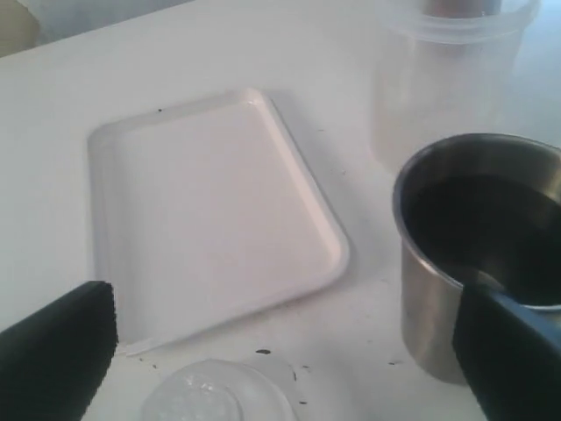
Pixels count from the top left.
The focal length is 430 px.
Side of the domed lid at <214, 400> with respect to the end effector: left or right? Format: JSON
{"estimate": "left"}
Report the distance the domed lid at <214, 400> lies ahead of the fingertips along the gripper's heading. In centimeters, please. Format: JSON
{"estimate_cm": 6.6}
